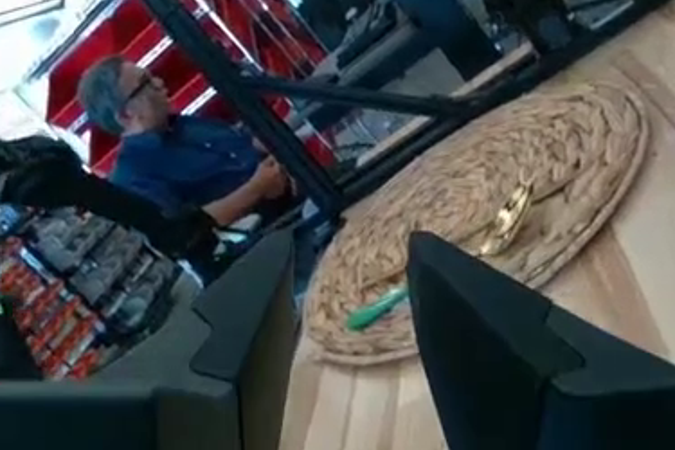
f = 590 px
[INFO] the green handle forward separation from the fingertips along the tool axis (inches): 13.0
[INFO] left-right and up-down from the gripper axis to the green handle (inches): 2.0 right, 9.6 down
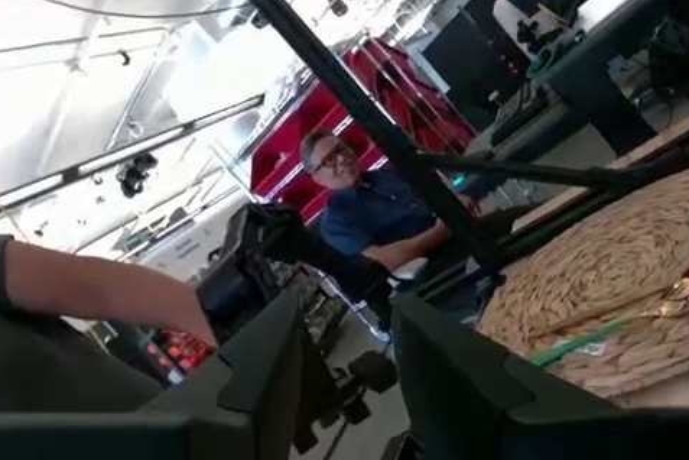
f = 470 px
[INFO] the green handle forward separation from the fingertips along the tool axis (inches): 10.8
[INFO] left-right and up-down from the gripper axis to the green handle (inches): 10.3 right, 7.2 down
